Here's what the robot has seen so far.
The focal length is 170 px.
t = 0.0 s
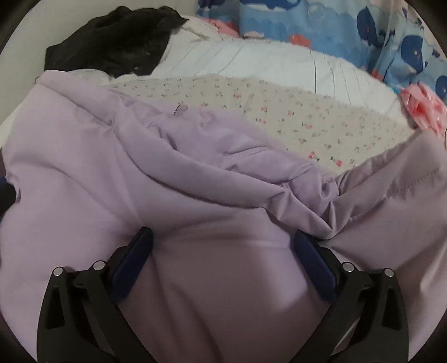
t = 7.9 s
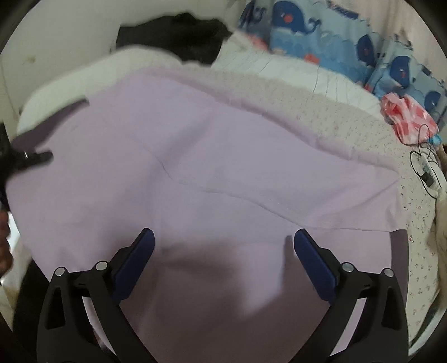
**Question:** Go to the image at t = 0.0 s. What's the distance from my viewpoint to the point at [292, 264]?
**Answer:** 8.8 cm

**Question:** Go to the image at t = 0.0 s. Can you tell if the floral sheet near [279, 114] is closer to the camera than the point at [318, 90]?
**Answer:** yes

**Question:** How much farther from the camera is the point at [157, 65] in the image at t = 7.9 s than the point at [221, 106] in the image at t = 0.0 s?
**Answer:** 23.3 cm

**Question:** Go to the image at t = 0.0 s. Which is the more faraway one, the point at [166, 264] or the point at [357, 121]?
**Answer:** the point at [357, 121]

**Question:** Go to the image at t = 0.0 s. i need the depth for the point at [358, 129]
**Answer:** 24.4 cm

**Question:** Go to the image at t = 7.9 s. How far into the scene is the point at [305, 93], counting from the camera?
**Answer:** 50.8 cm

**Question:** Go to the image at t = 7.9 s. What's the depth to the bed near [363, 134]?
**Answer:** 38.3 cm

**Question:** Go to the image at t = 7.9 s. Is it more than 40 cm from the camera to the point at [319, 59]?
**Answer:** yes

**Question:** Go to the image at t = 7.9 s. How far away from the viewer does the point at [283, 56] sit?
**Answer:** 73.8 cm

